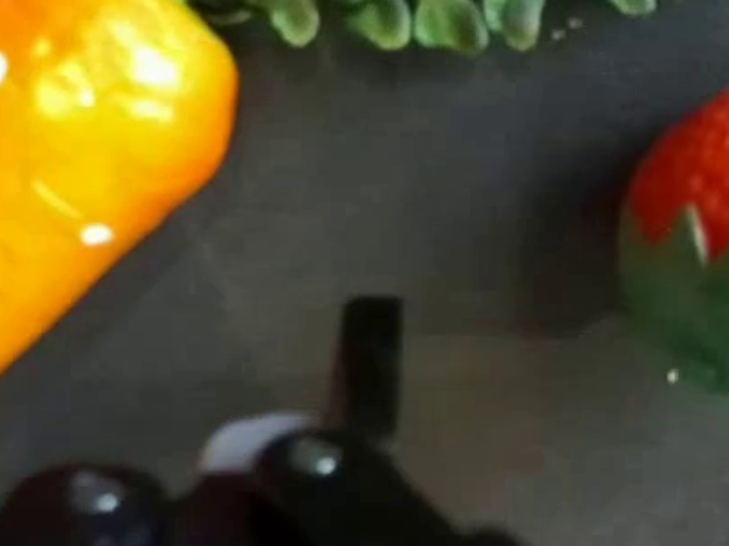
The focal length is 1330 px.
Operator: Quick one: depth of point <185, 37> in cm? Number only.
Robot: 17.4
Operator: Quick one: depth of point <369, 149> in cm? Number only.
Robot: 20.3
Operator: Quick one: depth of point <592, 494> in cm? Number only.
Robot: 21.8
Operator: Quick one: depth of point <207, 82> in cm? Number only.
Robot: 17.6
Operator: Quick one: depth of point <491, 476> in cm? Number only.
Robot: 22.0
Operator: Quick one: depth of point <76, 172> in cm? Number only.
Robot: 17.0
